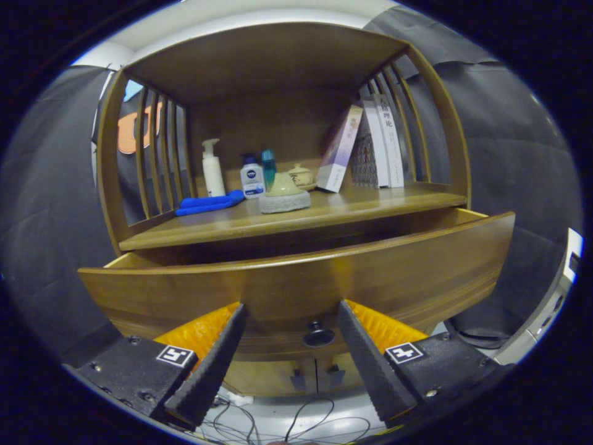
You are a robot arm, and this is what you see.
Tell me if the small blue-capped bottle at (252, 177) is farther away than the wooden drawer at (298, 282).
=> Yep
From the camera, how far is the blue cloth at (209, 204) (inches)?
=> 16.0 in
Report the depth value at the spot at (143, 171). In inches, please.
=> 10.7 in
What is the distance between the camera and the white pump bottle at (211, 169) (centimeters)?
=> 44.9 cm
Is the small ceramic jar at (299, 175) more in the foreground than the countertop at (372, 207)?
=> Nope
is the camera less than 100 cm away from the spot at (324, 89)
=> Yep
